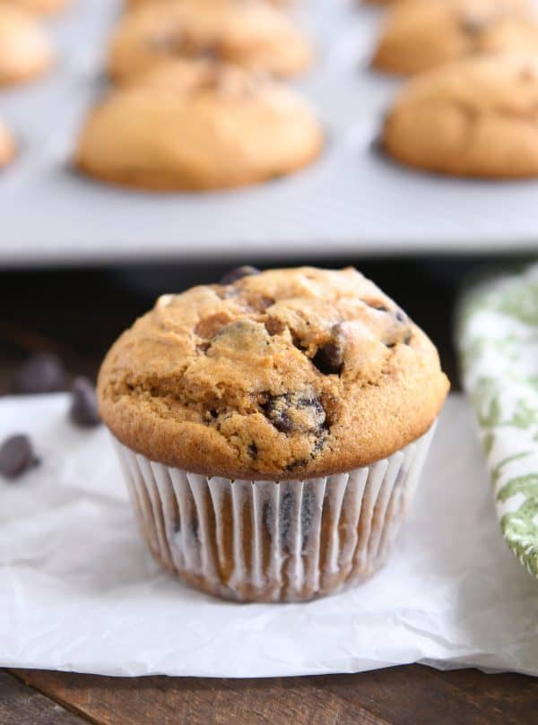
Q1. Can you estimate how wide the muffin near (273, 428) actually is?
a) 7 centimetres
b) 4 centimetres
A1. a

